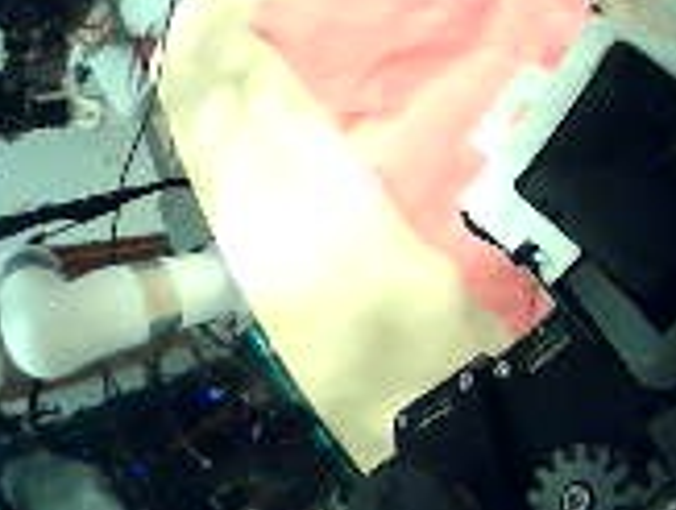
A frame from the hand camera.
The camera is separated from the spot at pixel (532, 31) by 14.2 centimeters.
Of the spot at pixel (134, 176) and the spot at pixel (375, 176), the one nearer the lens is the spot at pixel (375, 176).
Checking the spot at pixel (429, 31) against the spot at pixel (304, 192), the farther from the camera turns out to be the spot at pixel (304, 192).
